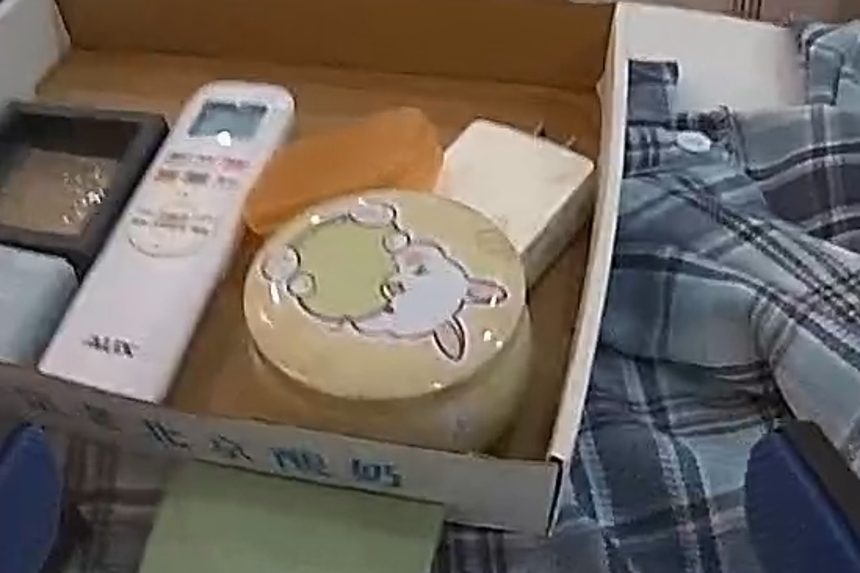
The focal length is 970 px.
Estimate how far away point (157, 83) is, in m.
0.379
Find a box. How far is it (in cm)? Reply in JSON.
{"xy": [130, 43], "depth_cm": 39.6}
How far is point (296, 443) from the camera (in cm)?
22.0
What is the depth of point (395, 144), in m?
0.286
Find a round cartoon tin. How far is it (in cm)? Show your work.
Pixel: (383, 304)
Opposite edges: (243, 294), (529, 333)
Apparent span = √((529 − 243)² + (333 − 294)²) = 289 px
Physical span ≈ 7.1 cm
Depth = focal length × physical span / apparent span = 970 × 7.1 / 289 = 23.8 cm
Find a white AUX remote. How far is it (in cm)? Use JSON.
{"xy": [122, 338], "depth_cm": 26.7}
